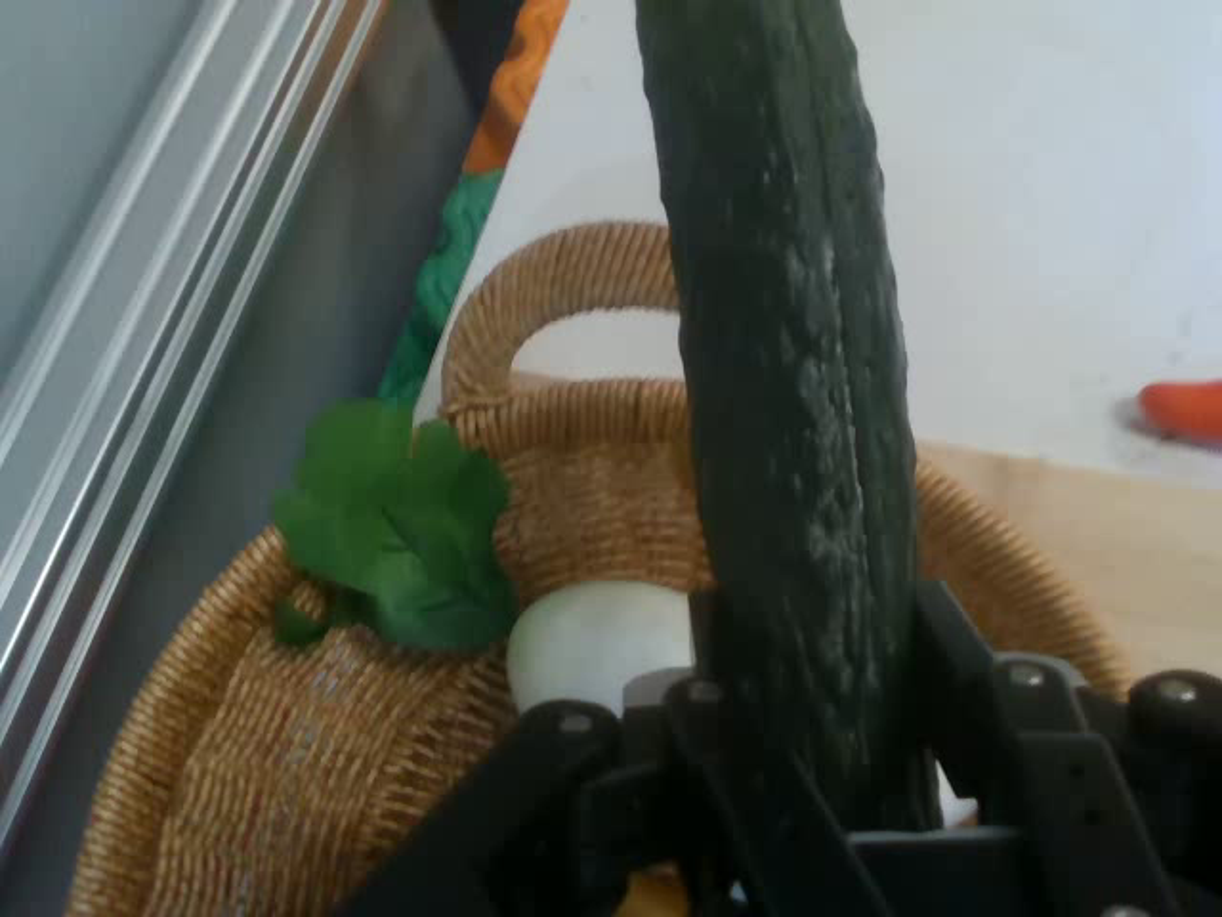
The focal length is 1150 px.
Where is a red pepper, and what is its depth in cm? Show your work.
Location: (1186, 409)
Opposite edges: (1179, 383), (1179, 434)
Span in pixels = 434 - 383 = 51 px
Physical span: about 1.7 cm
Depth = focal length * physical span / span in pixels = 1150 * 1.7 / 51 = 38.3 cm
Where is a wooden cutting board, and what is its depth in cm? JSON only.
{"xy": [1138, 543], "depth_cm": 35.7}
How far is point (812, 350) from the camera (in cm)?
14.5
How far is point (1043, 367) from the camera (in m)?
0.40
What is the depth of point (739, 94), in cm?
14.4
